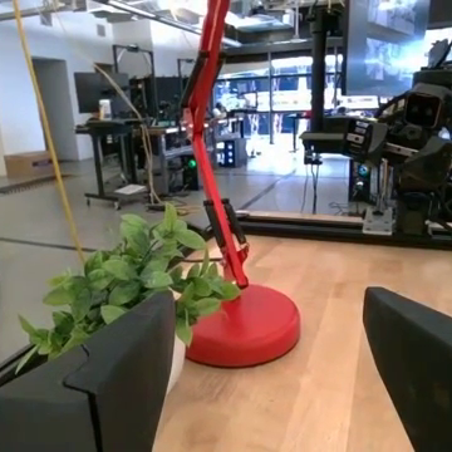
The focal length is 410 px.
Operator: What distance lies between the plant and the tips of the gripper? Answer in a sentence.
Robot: It's 20.0 cm.
